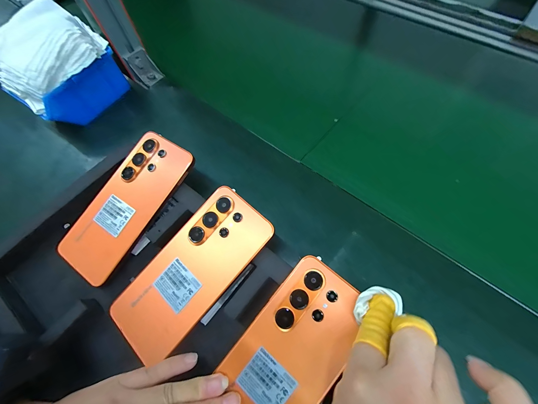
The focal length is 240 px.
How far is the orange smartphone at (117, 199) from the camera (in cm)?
26.8
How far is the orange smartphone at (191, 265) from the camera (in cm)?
23.2
